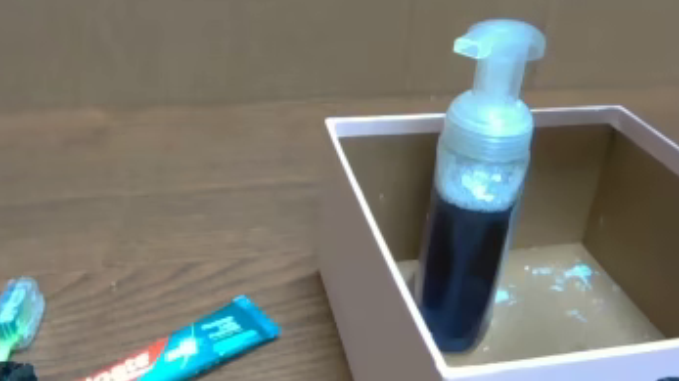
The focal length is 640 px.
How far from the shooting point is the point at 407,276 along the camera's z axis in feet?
1.291

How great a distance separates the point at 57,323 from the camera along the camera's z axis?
1.136 ft

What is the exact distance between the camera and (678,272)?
1.072ft

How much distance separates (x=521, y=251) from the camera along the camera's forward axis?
42.2 centimetres

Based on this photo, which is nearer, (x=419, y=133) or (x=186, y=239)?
(x=419, y=133)

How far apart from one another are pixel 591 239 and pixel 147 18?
0.407 m

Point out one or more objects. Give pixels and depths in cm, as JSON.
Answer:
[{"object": "bottle", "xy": [478, 194], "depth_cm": 29.1}]

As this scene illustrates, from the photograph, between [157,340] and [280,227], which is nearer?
[157,340]

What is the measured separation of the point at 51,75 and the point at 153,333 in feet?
1.067

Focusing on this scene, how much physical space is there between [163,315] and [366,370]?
129mm

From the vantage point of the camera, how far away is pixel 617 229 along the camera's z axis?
374 mm

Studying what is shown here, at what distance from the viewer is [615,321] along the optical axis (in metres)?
0.369

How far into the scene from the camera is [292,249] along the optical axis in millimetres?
415

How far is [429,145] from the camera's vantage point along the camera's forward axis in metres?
0.366

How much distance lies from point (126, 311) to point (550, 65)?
50.9 cm

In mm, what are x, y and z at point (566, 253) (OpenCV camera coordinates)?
(151, 41, 423)

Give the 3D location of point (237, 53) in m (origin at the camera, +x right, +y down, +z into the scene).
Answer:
(-0.095, -0.128, 0.591)

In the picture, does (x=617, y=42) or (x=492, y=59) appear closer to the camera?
(x=492, y=59)
